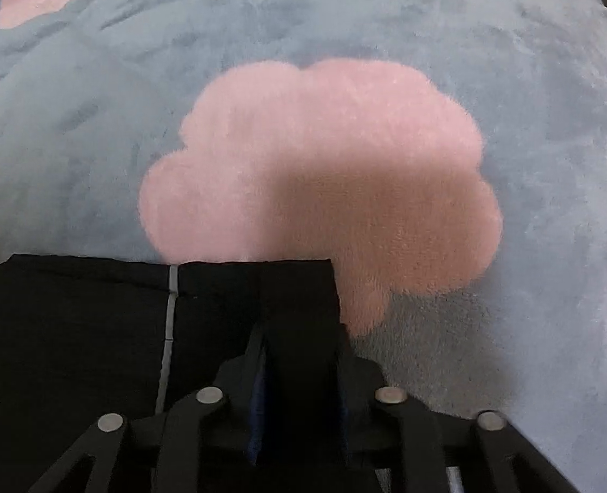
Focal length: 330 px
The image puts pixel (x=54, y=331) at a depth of 113 mm.
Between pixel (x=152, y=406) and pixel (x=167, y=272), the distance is 53 mm.
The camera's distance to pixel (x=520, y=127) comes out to 131 mm.
